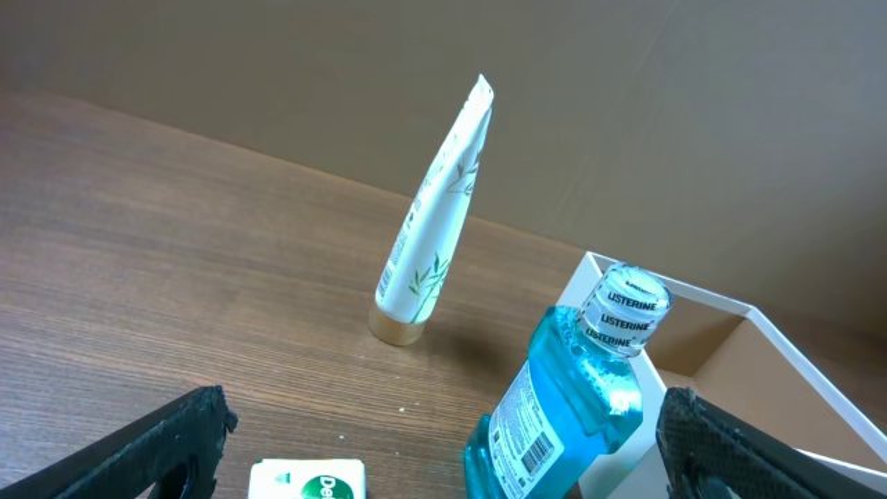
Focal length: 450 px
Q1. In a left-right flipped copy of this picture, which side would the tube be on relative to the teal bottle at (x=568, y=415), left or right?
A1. Right

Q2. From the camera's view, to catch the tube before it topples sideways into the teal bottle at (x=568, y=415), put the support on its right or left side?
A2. Right

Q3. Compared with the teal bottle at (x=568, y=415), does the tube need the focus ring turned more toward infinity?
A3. Yes

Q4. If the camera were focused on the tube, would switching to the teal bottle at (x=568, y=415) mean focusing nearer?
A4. Yes

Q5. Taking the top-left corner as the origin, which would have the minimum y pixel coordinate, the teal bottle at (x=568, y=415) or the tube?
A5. The tube

